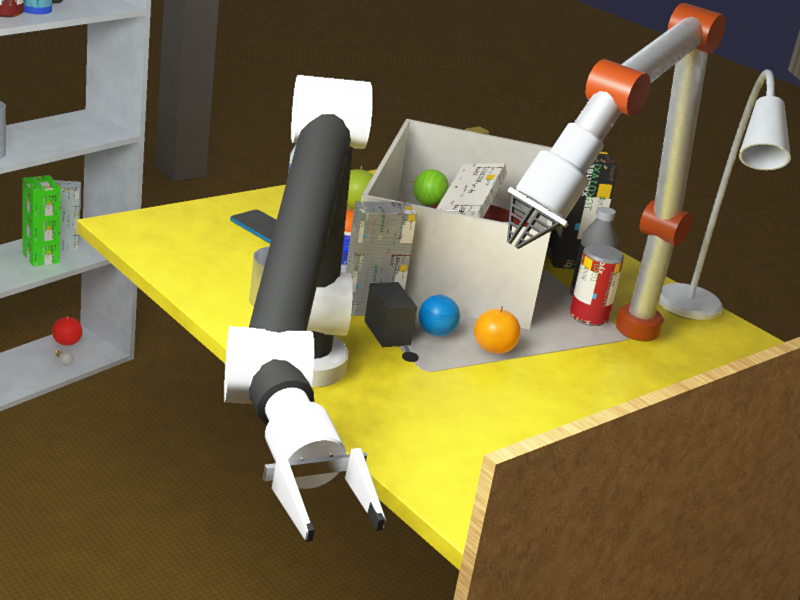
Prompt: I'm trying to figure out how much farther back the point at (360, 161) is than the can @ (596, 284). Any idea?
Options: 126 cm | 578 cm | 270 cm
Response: 270 cm

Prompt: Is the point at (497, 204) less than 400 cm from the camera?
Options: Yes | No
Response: Yes

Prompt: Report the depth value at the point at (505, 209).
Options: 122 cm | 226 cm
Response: 226 cm

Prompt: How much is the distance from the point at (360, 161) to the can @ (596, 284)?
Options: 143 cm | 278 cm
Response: 278 cm

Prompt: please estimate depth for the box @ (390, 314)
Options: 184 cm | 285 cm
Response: 184 cm

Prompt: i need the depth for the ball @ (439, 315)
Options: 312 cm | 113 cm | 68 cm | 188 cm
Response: 188 cm

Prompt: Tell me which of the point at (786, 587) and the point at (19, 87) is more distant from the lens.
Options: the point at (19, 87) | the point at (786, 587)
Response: the point at (19, 87)

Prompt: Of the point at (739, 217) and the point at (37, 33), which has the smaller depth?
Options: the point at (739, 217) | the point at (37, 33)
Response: the point at (739, 217)

